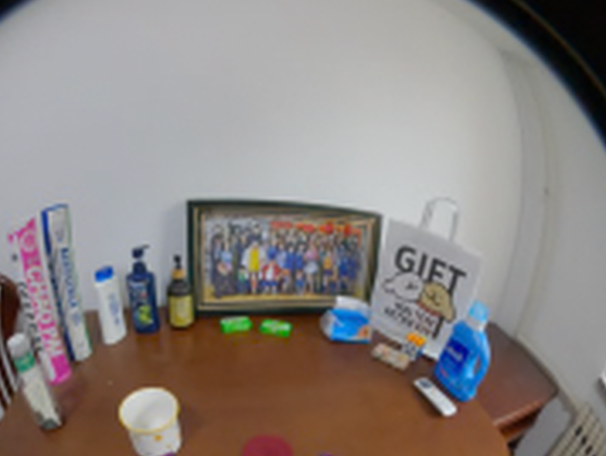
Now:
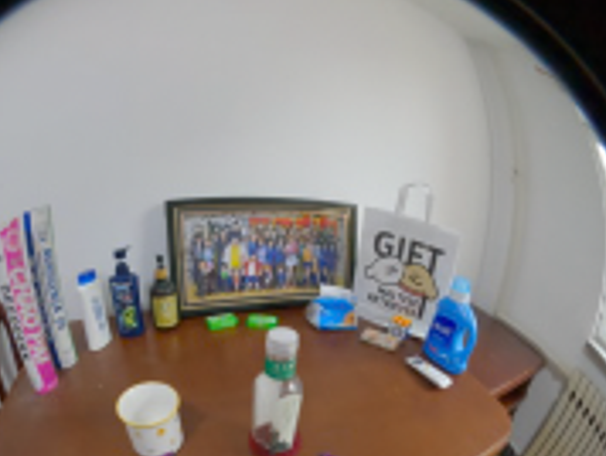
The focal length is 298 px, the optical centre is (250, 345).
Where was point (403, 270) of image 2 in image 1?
[422, 288]
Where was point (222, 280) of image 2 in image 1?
[240, 283]
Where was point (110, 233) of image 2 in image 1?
[130, 228]
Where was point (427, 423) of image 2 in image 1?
[422, 452]
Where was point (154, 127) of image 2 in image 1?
[178, 125]
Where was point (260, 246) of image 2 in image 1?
[280, 251]
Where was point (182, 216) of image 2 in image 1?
[202, 216]
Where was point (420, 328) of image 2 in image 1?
[434, 348]
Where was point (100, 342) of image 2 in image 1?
[114, 336]
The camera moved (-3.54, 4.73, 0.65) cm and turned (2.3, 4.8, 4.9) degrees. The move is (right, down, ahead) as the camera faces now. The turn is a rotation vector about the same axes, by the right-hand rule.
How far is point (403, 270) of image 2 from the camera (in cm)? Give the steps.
Same point in image 1: (422, 288)
Lens distortion: too large to triangulate
Estimated depth ≈ 75.6 cm
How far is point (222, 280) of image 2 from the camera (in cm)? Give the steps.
Same point in image 1: (240, 283)
Lens distortion: small
Without the rotation = (240, 283) rotated by (-2.3, -4.8, -4.9) degrees = (210, 297)
Shift in y = 297 - 280 = 17 px
Pixels from centre = 297 - 345 = -48 px
Depth = (focal length × move down - pixels from centre × move ahead) / shift = (298 × 4.73 - (-48) × 0.65) / 17 = (1409.54 - (-31.2)) / 17 = 1440.74 / 17 = 84.7 cm
